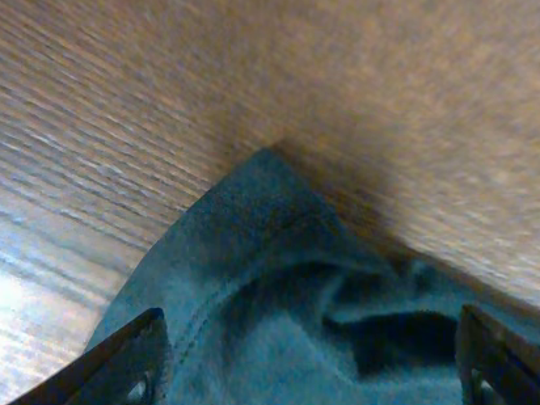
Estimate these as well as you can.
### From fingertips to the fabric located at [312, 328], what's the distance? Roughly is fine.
2 cm.

